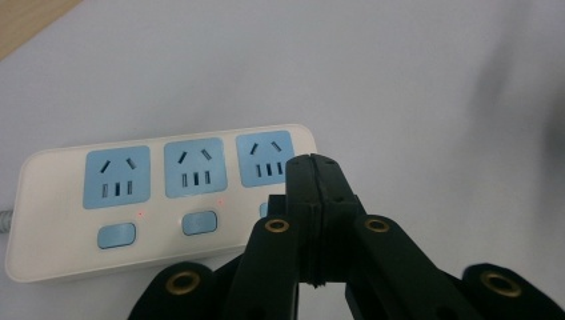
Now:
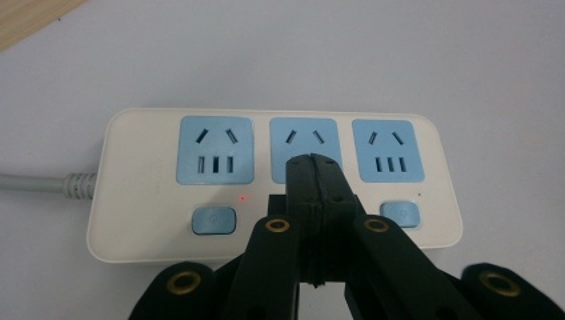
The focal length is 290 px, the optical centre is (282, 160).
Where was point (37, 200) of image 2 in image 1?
out of view
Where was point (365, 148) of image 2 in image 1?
[247, 158]
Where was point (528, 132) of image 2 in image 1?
[409, 124]
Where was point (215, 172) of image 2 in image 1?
[116, 195]
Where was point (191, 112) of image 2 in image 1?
[95, 148]
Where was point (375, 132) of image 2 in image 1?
[256, 144]
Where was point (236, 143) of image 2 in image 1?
[135, 169]
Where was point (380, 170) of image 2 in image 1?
[260, 175]
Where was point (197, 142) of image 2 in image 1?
[101, 172]
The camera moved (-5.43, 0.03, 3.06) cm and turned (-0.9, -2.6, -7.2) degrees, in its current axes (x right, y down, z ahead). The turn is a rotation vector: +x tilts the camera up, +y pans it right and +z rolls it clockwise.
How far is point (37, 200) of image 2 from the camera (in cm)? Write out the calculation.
Same point in image 1: out of view, so can't triangulate
Estimated depth ≈ 14.4 cm
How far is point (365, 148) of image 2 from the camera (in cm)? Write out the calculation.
Same point in image 1: (247, 158)
Lens distortion: small
Corrected for the turn = (247, 158) rotated by (0.9, 2.6, 7.2) degrees = (261, 150)
Parallax in x = 261 − 365 = -104 px
Pixels from centre = 261 − 282 = -21 px
Depth = (focal length × move right − pixels from centre × move ahead) ÷ parallax = (290 × (-5.43) − (-21) × 3.06) ÷ (-104) = (-1574.7 − (-64.26)) ÷ (-104) = -1510.44 ÷ (-104) = 14.5 cm
